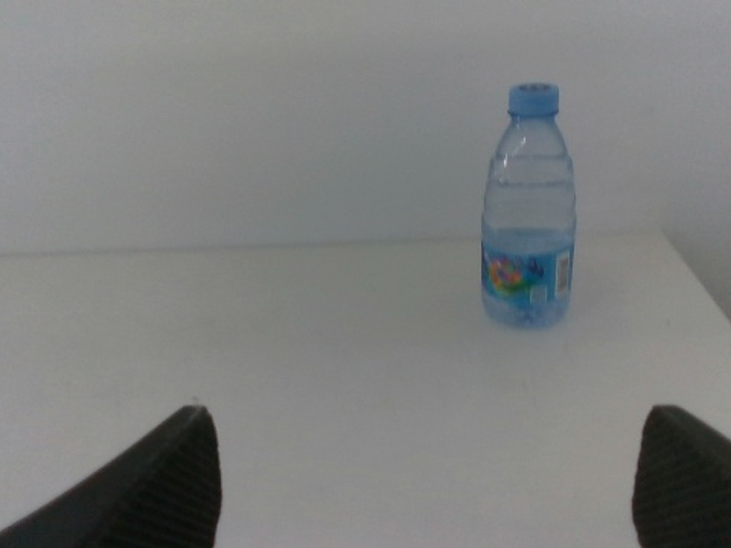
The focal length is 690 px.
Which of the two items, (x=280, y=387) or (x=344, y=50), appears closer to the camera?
(x=280, y=387)

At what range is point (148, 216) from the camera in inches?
26.21

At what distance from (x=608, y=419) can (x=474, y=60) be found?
0.324 m

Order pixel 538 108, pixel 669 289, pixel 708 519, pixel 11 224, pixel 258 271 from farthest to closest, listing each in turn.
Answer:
pixel 11 224 > pixel 258 271 > pixel 669 289 > pixel 538 108 > pixel 708 519

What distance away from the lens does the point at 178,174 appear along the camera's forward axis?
0.645 meters

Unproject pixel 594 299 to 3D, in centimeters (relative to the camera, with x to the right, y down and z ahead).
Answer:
(18.1, 2.0, 53.9)

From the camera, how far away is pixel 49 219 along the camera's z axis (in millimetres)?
669

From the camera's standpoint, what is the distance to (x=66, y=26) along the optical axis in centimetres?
58.8

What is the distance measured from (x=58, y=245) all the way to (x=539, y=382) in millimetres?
484

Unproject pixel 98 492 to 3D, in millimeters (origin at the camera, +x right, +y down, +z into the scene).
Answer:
(-33, 27, 87)

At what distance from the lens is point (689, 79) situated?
1.896 ft

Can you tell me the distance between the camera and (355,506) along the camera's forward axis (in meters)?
0.359

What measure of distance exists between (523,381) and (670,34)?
1.074 feet

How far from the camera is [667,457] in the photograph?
0.343 feet

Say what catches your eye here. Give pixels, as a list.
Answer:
- water bottle (529, 212)

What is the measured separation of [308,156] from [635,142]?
0.294 metres

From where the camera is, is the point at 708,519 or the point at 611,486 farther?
the point at 611,486

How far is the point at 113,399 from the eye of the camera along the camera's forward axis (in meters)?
0.455
